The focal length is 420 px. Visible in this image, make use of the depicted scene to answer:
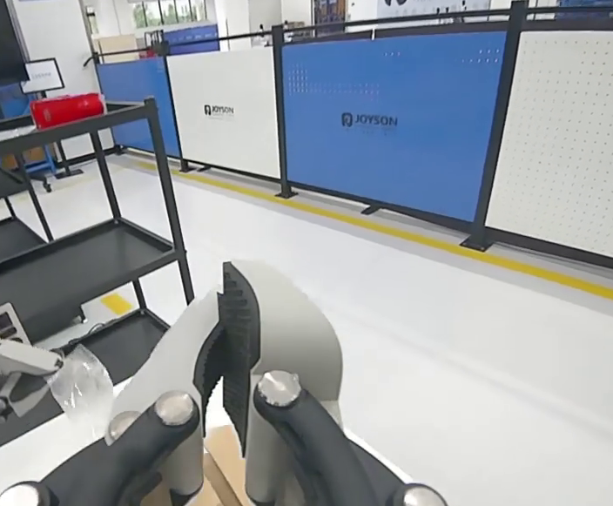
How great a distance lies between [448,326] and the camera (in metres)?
1.875

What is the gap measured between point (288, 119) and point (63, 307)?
7.958 feet

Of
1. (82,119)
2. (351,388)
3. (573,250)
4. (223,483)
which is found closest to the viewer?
(223,483)

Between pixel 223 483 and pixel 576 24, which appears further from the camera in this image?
pixel 576 24

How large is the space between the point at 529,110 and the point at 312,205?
1435 mm

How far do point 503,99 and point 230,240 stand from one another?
5.354 ft

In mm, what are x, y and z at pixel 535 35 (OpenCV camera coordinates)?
(1011, -949, 2009)

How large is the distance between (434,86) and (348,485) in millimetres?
2527

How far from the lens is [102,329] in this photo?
1.228 m

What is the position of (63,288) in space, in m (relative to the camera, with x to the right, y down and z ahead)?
(-0.531, 0.088, 0.857)

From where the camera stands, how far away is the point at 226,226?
279.7cm

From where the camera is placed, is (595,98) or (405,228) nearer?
(595,98)

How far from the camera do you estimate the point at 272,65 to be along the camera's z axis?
287.5 centimetres

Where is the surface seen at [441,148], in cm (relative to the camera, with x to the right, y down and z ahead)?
(72.6, -54.2, 244.4)

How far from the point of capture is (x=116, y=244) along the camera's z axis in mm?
1037

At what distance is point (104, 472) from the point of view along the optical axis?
6.9cm

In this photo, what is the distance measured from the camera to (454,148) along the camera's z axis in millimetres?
2400

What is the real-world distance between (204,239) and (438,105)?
153.3 centimetres

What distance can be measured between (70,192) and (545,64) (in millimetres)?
3260

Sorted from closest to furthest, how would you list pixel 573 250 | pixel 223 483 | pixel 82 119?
1. pixel 223 483
2. pixel 82 119
3. pixel 573 250

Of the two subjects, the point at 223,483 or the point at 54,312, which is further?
the point at 54,312

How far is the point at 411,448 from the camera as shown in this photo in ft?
4.400

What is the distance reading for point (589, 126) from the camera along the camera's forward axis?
200.2 cm
